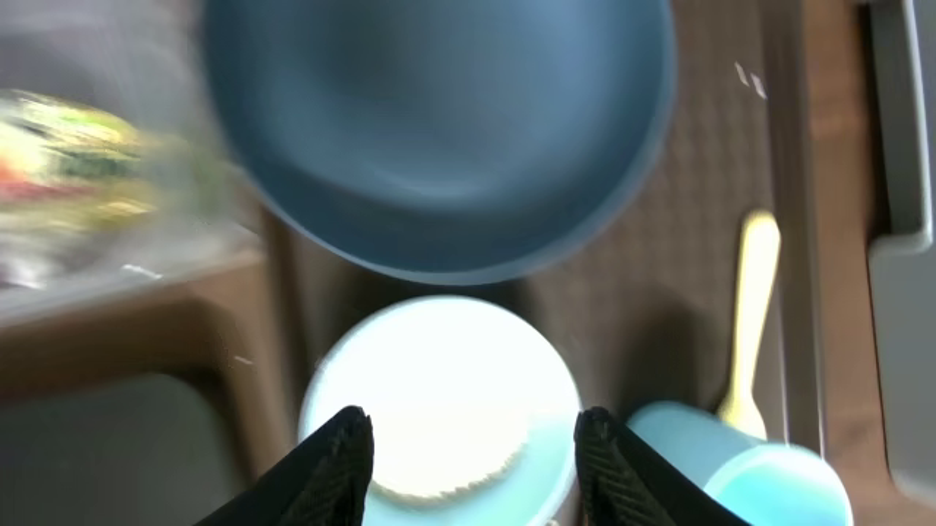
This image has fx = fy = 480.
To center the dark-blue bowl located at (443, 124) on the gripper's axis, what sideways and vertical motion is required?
Move the gripper 1.4 centimeters left and 2.9 centimeters up.
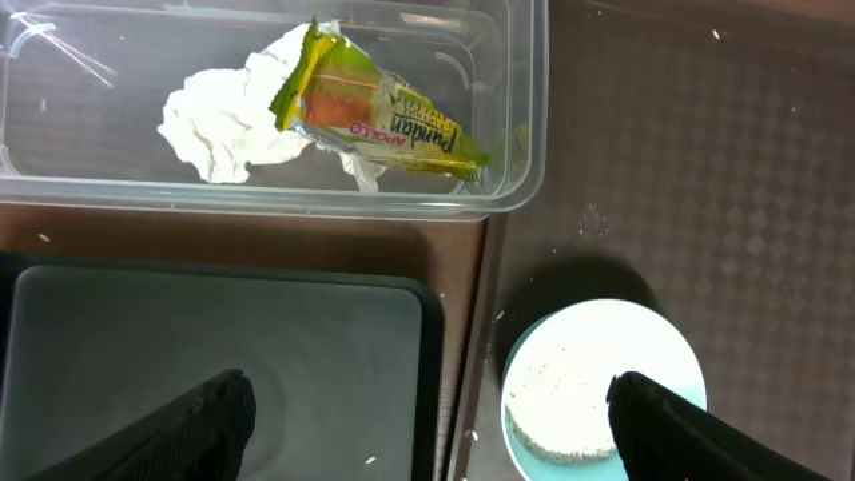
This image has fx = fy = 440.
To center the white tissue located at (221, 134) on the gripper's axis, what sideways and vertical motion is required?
Move the gripper 11.8 centimeters left and 1.9 centimeters up.
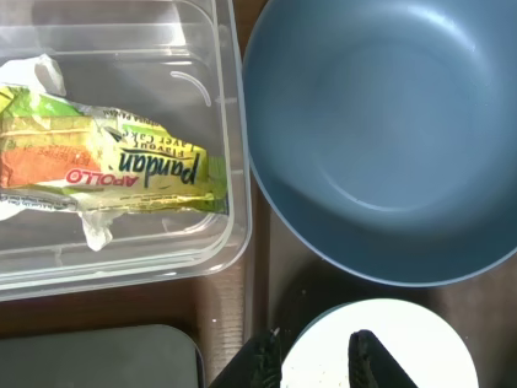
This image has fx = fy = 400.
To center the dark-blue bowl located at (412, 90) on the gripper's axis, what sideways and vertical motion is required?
Move the gripper 6.9 centimeters right and 2.5 centimeters up.
